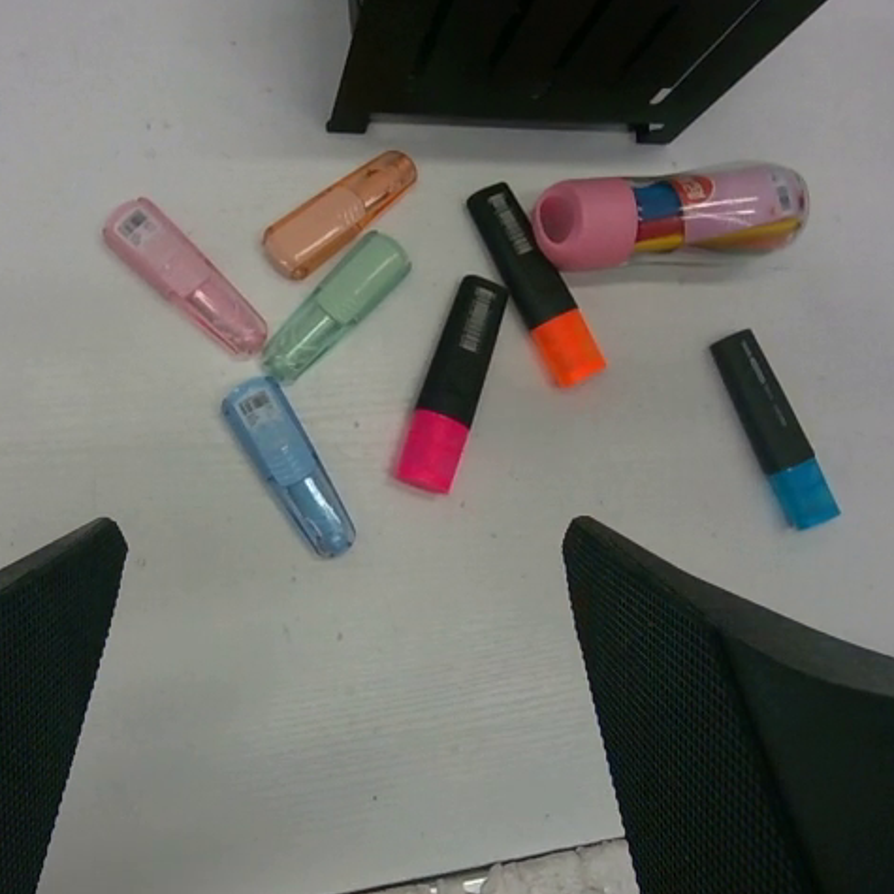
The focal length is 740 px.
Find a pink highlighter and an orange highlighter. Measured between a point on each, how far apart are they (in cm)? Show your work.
Pink highlighter: pixel (151, 245), depth: about 31.7 cm
Orange highlighter: pixel (332, 217), depth: about 33.5 cm
Offset across the image: about 7.9 cm
Depth offset = 33.5 - 31.7 = 1.8 cm
Distance = sqrt(offset across the image^2 + depth offset^2) = sqrt(7.9^2 + 1.8^2) = 8.1 cm
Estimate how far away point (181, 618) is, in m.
0.311
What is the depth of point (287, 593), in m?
0.321
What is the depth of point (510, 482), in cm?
34.9
